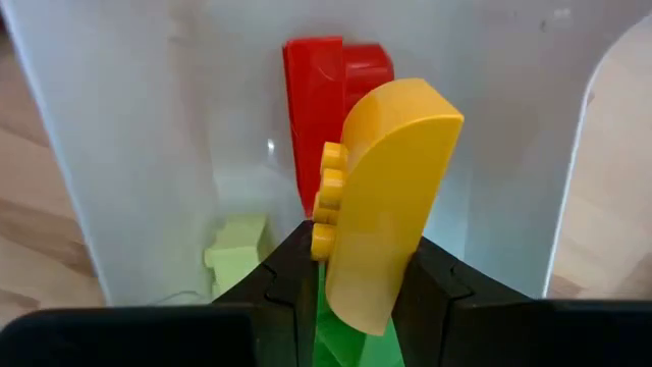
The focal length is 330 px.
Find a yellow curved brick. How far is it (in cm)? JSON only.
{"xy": [403, 122], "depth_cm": 6.5}
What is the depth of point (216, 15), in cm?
13.8
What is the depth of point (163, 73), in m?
0.139
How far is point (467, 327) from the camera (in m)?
0.056
